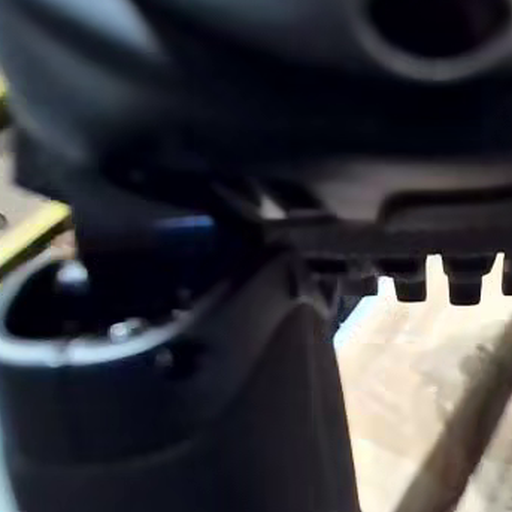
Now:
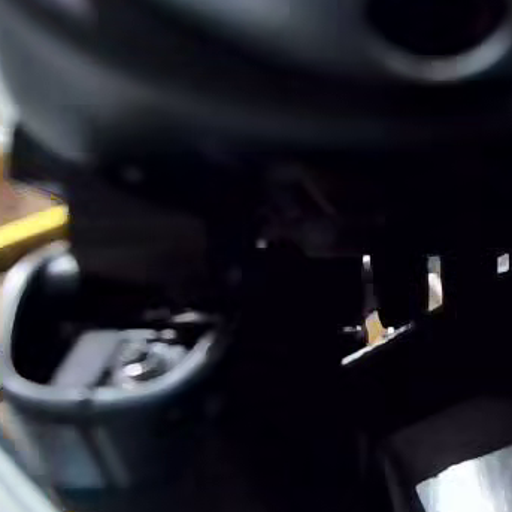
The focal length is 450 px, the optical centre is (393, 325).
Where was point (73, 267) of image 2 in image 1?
on the gripper
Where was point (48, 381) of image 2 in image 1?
on the gripper
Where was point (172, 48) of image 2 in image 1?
on the gripper
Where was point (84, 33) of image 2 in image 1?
on the gripper
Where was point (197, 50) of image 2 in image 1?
on the gripper
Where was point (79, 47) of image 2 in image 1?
on the gripper
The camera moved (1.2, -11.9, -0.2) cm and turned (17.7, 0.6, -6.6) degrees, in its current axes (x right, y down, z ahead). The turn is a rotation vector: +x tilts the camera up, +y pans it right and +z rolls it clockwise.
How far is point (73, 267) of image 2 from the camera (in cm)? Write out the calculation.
In image 1: it moves with the camera, so can't triangulate
Depth ≈ 4.9 cm
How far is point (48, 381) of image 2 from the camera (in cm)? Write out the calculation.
In image 1: it moves with the camera, so can't triangulate
Depth ≈ 4.3 cm
